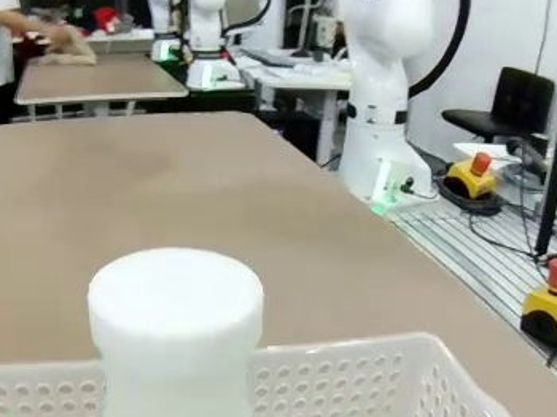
Prompt: Would you say the frosted white conical flask at 177,413 or the white perforated basket at 320,365 is farther from the camera?
Response: white perforated basket

Prompt: What's the distance to the point at 215,349 from the camera position (centimeters)? Digits only.
Response: 14.3

Prompt: I'm trying to tell which is farther from the camera, the point at 3,374 or the point at 371,193.
Response: point at 371,193

Prompt: Which sits further from the lens, the point at 525,105 or the point at 128,303?
Response: point at 525,105

Prompt: What's the camera's distance to the point at 298,239 (centimeters)? Digits only.
Response: 61.8

Prompt: Estimate how far from the lens the point at 398,301 is. In centimeters, please. Digits only.
Response: 51.3

